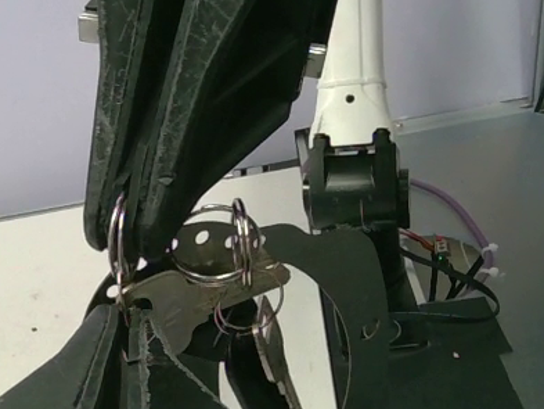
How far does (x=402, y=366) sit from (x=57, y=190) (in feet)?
1.924

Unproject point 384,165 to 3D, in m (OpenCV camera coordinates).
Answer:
(0.082, -0.028, 0.487)

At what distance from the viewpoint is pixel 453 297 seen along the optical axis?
0.566 meters

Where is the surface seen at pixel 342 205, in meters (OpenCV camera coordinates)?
(0.053, 0.002, 0.497)

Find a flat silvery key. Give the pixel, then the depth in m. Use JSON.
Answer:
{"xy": [208, 290], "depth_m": 0.141}

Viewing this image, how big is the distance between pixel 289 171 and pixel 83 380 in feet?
2.342

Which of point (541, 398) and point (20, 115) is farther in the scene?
point (20, 115)

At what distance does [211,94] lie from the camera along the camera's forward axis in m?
0.136

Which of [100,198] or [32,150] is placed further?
[32,150]

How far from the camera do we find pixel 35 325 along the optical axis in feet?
2.014

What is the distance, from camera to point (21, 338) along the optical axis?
60.0 centimetres

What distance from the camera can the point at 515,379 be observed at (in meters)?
0.485

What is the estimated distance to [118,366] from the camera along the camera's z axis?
0.121 m

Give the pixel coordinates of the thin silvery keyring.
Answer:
(115, 228)

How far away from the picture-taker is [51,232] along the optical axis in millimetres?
767

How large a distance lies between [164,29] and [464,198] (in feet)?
1.926

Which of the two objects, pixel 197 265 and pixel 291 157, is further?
pixel 291 157

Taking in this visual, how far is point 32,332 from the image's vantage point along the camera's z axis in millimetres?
605

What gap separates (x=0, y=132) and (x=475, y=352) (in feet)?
2.199
